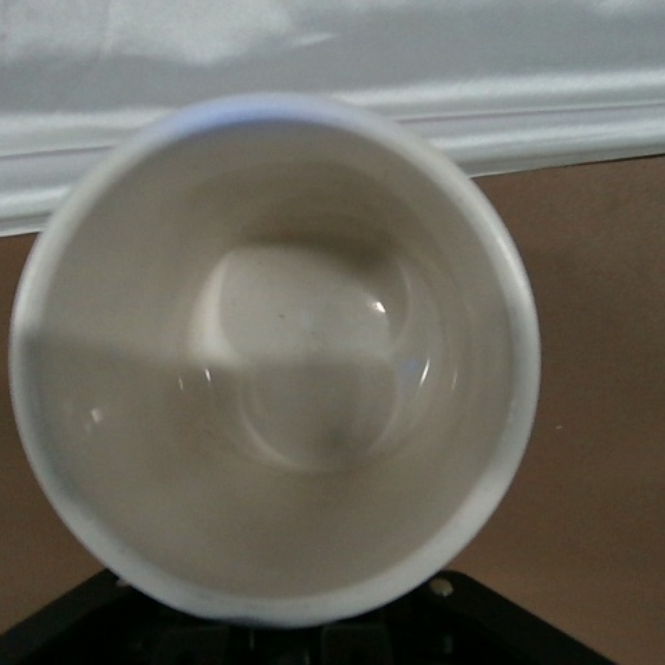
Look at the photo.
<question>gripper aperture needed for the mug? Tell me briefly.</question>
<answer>For the mug, the width is 9.6 cm.</answer>
